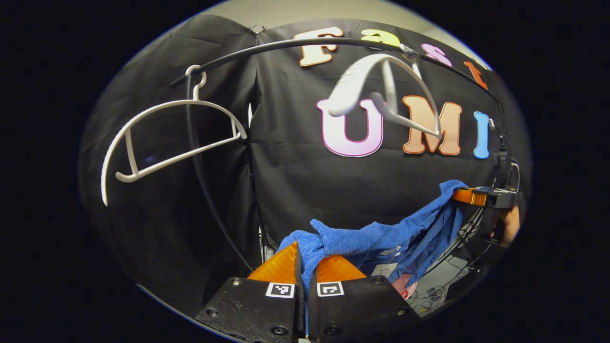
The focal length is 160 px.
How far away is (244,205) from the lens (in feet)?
2.262

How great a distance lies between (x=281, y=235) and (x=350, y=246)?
0.820 metres

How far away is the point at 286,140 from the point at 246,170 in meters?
0.250

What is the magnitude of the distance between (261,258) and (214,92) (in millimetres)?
1089

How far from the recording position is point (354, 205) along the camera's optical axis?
0.656 metres

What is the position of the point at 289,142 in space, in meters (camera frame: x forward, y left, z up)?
(0.657, 0.072, 0.160)

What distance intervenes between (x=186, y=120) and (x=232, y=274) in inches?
31.90

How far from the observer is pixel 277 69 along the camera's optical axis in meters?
0.532

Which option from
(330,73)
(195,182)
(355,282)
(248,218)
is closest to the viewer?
(355,282)

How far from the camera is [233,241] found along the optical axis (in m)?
0.608

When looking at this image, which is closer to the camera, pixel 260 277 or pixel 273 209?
pixel 260 277

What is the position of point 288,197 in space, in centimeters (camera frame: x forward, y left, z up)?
(74.3, 8.6, -13.1)

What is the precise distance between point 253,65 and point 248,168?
0.575 metres

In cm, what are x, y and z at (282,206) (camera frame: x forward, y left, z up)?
(76.8, 12.0, -19.1)

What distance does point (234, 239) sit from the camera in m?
0.614

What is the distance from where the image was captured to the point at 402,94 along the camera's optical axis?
0.418 m

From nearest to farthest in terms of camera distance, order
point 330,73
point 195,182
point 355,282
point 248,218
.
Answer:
point 355,282
point 195,182
point 330,73
point 248,218

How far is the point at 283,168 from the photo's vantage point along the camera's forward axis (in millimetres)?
705

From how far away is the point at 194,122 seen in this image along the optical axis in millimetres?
337

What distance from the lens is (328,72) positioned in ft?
1.650

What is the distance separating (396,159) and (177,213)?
814 mm

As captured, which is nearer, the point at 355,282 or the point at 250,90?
the point at 355,282
